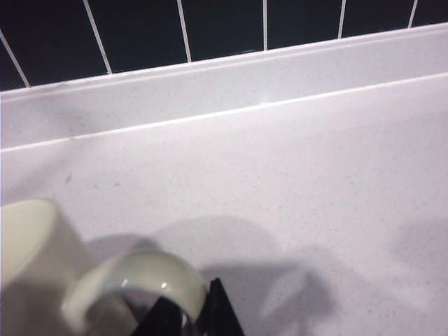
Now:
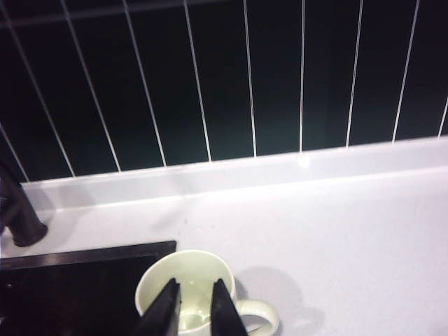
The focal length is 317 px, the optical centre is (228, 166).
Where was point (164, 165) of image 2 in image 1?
[25, 84]
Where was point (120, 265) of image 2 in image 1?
out of view
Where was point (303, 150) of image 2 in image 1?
[270, 47]
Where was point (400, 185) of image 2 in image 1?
[419, 98]
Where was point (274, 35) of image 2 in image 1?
out of view
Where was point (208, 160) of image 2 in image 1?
[107, 72]
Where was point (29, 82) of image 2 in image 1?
out of view
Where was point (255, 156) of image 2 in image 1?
[190, 61]
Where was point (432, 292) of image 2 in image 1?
out of view
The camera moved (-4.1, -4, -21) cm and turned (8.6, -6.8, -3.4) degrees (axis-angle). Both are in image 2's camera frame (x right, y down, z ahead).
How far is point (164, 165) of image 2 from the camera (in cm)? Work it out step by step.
In image 1: (25, 84)
Lens distortion: small
Without the rotation = (25, 84) rotated by (-8.6, 6.8, 3.4) degrees = (83, 127)
Disparity in x = 83 - 164 = -81 px
Pixels from centre = 83 - 228 = -145 px
Depth = (focal length * move right - pixels from centre * move ahead) / disparity = (317 * (-4.1) - (-145) * (-21)) / (-81) = (-1299.7 - 3045) / (-81) = -4344.7 / (-81) = 53.6 cm
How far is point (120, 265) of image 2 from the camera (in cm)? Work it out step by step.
In image 1: out of view, so can't triangulate
Depth ≈ 43.6 cm
